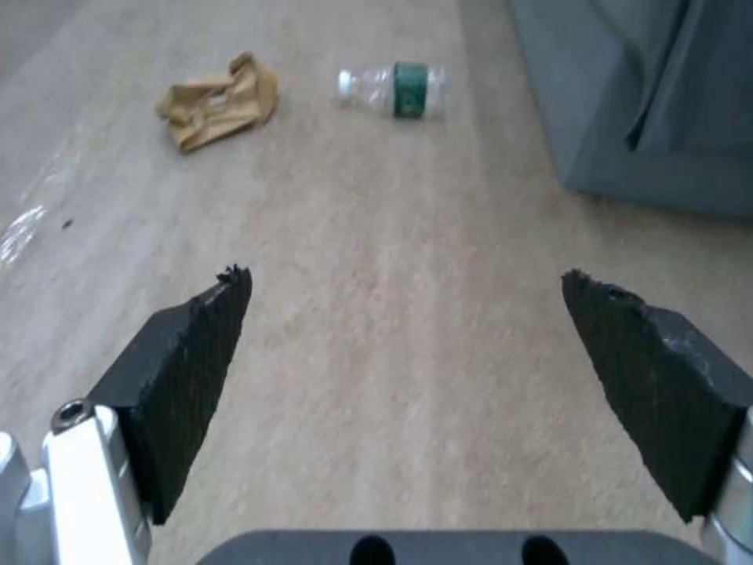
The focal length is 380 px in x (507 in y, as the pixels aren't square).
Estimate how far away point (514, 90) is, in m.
0.719
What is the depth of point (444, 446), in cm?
36.5
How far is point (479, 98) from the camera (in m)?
0.695
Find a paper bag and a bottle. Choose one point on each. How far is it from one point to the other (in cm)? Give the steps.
Paper bag: at (219, 102), depth ≈ 55.3 cm
Bottle: at (397, 85), depth ≈ 60.4 cm
Gap across the image ≈ 26.4 cm
Depth gap = 60.4 - 55.3 = 5.1 cm
Total distance = √(gap across the image² + depth gap²) = √(26.4² + 5.1²) = 26.9 cm
